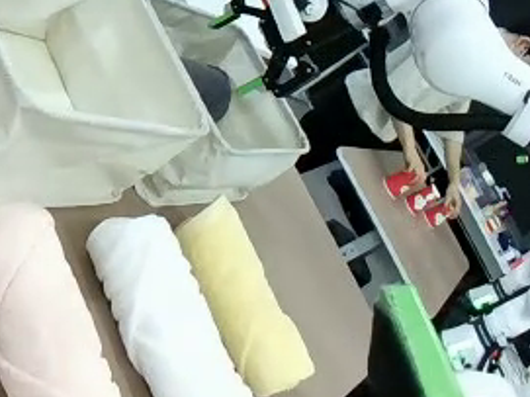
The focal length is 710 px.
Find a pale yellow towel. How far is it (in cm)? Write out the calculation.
Position in the image: (261, 337)
Edge pixels: (197, 215), (287, 388)
Size in pixels = √((287 - 197)² + (388 - 215)²) = 195 px
True size ≈ 20.6 cm
Distance from the camera = focal length × true size / size in pixels = 710 × 20.6 / 195 = 75.0 cm
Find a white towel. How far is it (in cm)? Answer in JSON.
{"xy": [171, 335], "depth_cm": 57.5}
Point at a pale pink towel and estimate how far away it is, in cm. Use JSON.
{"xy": [44, 345], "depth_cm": 45.2}
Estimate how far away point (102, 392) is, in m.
0.454
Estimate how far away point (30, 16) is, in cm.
73.0
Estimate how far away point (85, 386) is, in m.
0.447
